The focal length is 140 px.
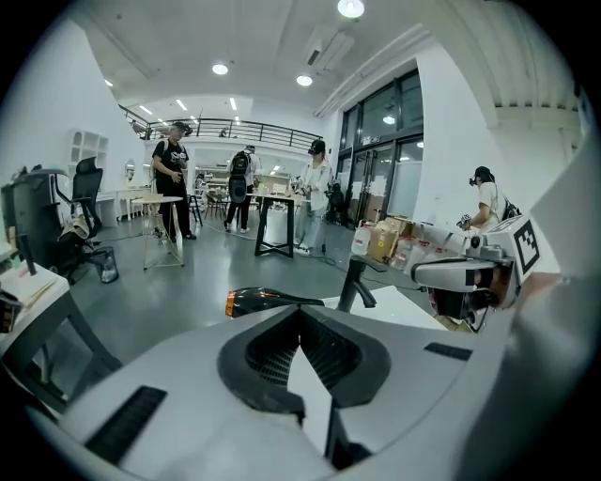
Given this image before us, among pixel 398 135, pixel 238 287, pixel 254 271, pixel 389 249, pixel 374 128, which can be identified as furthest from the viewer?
pixel 374 128

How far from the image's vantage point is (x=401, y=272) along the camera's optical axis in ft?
5.673

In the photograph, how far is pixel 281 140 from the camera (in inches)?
193.50

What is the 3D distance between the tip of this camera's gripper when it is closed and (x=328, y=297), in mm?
1154

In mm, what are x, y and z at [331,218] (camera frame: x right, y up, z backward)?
(1179, 773, -4807)

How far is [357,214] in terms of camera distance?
387.2 cm

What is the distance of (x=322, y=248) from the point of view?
83.83 inches

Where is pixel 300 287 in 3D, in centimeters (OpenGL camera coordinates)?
(1.8, -42.3, -122.7)

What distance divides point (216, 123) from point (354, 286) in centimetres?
713.5

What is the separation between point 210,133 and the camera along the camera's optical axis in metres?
4.424

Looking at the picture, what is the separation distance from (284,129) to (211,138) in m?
2.884

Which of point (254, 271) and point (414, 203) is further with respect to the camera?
point (414, 203)

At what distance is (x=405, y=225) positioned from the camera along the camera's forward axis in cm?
196.2

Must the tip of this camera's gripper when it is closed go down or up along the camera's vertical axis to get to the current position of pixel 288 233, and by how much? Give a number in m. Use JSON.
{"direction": "up", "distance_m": 0.143}

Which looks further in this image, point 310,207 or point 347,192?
point 347,192

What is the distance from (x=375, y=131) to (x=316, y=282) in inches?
178.65

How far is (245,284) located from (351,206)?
3976 mm

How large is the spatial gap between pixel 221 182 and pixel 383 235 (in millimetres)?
6235

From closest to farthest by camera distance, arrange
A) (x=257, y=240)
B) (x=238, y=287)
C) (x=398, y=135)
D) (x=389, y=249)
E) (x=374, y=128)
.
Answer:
(x=238, y=287)
(x=257, y=240)
(x=389, y=249)
(x=398, y=135)
(x=374, y=128)

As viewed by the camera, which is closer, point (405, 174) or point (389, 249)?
point (389, 249)

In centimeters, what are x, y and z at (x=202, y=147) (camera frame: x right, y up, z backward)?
(-360.1, 350.1, -417.7)

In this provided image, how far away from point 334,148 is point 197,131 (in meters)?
5.404

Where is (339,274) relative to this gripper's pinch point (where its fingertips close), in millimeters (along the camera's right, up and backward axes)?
(462, -335, -1436)

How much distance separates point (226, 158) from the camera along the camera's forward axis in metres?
5.082

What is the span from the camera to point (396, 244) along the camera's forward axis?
196.4 centimetres

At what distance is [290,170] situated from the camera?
635.1 centimetres

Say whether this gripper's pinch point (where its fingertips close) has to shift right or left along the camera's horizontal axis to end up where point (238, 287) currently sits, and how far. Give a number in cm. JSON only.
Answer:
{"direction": "left", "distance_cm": 51.4}
